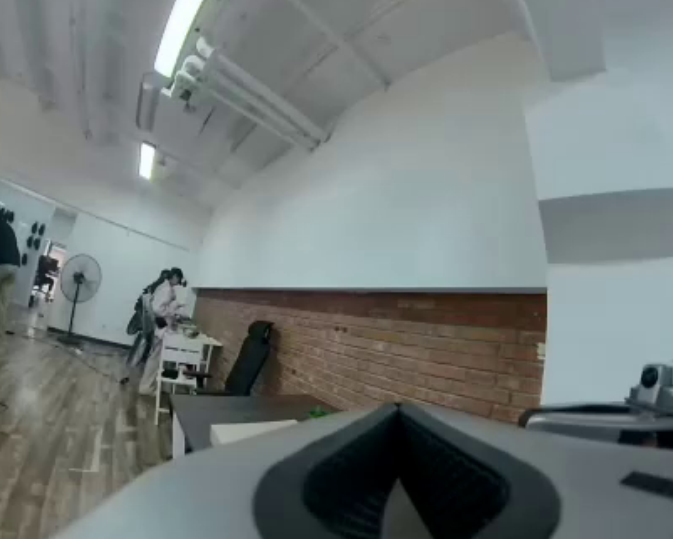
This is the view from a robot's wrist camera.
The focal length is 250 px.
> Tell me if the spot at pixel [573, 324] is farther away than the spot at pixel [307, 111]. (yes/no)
No
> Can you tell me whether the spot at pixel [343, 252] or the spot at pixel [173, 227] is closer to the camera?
The spot at pixel [343, 252]
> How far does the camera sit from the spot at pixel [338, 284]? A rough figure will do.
1.4m
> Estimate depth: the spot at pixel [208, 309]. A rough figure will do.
3.9m
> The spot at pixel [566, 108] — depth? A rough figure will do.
0.5m
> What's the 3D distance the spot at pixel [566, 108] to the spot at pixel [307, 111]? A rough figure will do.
2.3m
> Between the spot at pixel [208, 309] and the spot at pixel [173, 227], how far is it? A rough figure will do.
2.0m
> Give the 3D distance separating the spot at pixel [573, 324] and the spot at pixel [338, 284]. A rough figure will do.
1.1m
